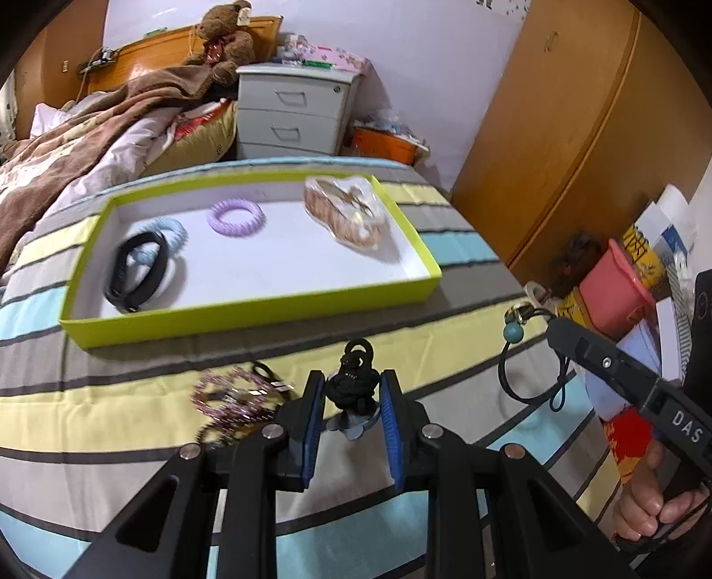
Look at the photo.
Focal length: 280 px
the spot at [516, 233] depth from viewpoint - 71.0 centimeters
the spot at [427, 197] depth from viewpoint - 34.8 centimeters
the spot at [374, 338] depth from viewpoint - 18.7 centimeters
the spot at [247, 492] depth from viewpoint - 4.6 centimeters
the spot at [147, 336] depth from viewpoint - 13.6 centimeters
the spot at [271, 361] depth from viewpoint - 15.8 centimeters
